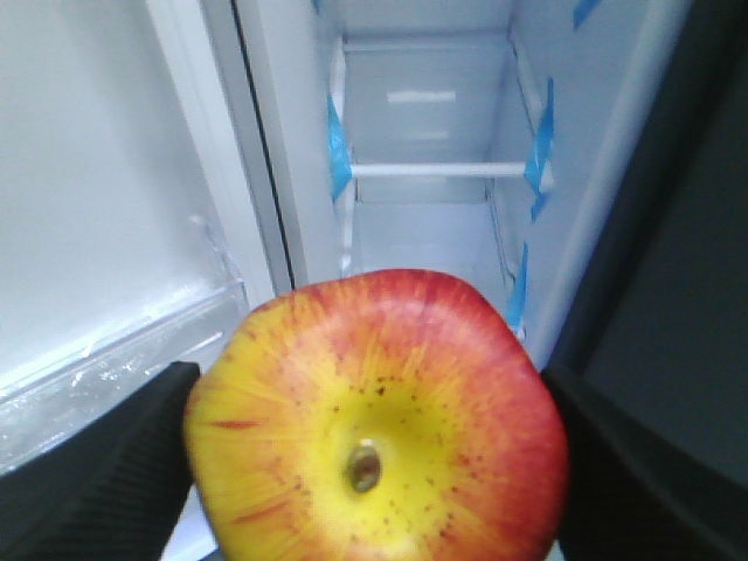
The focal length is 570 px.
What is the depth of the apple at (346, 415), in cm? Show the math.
Physical span: about 6.6 cm
Edges: (186, 415), (559, 415)
Span in pixels = 559 - 186 = 373 px
Depth = focal length * physical span / span in pixels = 570 * 6.6 / 373 = 10.1 cm
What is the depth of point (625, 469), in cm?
8.3
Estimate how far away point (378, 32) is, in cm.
97.4
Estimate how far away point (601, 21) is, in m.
0.594
